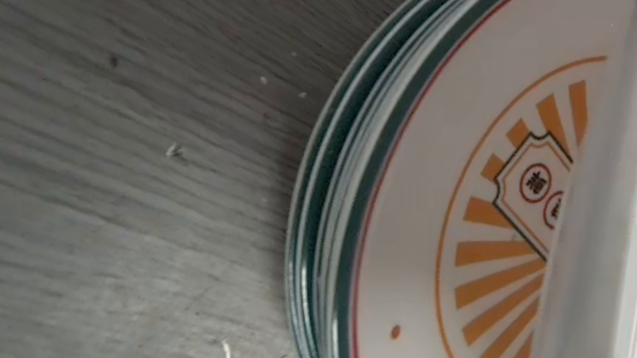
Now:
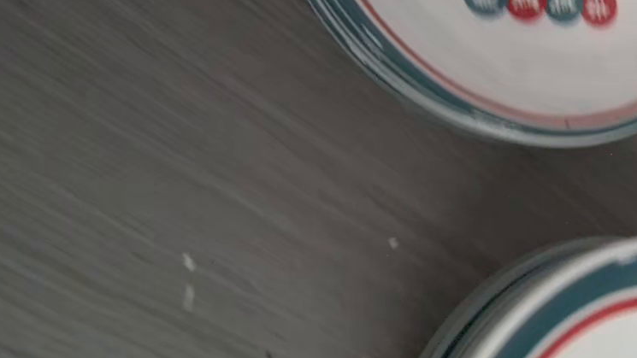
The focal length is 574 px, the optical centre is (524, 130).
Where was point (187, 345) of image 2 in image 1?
out of view
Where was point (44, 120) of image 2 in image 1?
out of view
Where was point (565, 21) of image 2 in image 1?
out of view
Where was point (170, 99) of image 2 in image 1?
out of view
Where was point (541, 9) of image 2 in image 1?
out of view
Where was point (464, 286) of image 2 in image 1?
out of view
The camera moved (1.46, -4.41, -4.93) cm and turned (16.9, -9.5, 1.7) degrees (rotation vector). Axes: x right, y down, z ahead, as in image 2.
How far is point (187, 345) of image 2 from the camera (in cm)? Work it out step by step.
Match in image 1: out of view, so can't triangulate
Estimated depth ≈ 18.9 cm
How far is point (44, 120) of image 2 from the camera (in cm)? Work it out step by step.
Match in image 1: out of view, so can't triangulate
Estimated depth ≈ 17.7 cm
